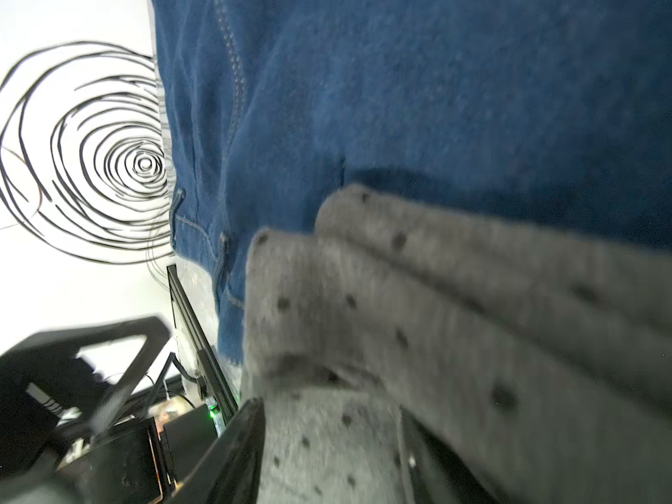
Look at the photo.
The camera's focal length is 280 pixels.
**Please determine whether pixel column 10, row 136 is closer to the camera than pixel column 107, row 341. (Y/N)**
N

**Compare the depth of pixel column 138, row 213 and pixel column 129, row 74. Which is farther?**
pixel column 138, row 213

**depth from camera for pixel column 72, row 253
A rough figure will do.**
approximately 457mm

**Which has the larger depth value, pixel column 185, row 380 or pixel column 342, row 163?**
pixel column 185, row 380

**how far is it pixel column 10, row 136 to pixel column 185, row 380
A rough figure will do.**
approximately 381mm

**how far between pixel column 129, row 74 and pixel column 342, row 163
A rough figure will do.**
approximately 483mm

